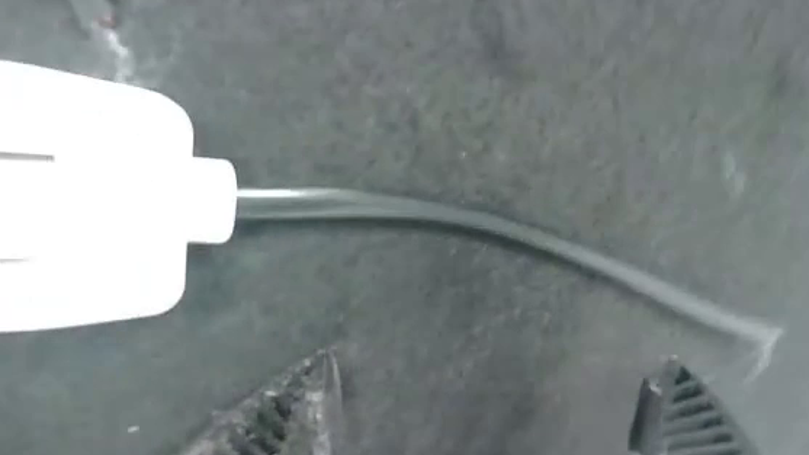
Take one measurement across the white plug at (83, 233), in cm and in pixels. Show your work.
Actual size ~ 3.6 cm
Endpoints: (83, 77), (83, 323)
Size in pixels = 323 - 77 = 246 px
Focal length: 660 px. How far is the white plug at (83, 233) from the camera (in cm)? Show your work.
Depth = focal length * actual size / size in pixels = 660 * 3.6 / 246 = 9.7 cm
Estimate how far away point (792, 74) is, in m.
0.15
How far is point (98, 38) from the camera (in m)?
0.09
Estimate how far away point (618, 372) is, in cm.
15.9
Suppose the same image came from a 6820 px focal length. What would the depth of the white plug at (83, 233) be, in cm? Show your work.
Depth = focal length * actual size / size in pixels = 6820 * 3.6 / 246 = 99.8 cm
